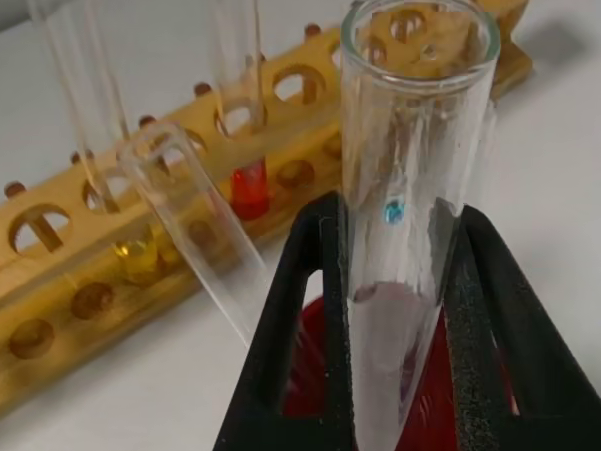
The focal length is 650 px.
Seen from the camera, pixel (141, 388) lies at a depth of 29.9 cm.
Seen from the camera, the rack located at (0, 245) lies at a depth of 23.6 cm.
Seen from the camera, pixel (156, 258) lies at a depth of 30.3 cm.
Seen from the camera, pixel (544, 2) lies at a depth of 41.9 cm.
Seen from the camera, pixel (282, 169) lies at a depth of 34.1 cm.
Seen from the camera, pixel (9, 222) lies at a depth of 24.1 cm.
